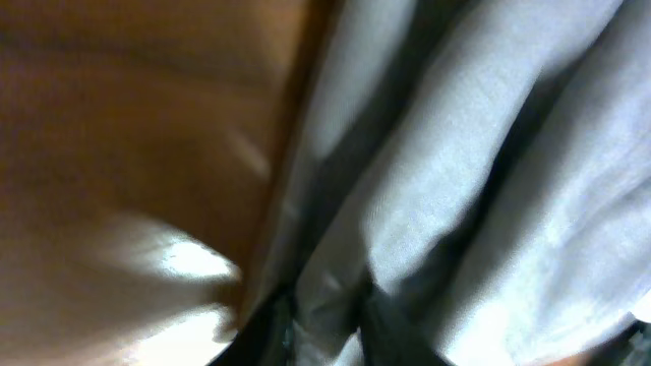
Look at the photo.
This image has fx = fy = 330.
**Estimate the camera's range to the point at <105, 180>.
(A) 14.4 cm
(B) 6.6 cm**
B

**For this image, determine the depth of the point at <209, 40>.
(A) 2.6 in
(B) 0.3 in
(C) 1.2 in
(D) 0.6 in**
A

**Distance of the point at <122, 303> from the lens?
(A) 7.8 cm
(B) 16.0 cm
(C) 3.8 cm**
A

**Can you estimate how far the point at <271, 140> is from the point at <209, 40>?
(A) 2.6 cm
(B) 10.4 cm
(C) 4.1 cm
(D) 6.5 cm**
A

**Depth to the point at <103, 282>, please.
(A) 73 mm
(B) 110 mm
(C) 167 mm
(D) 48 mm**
A

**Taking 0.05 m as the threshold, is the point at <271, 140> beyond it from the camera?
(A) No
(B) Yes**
B

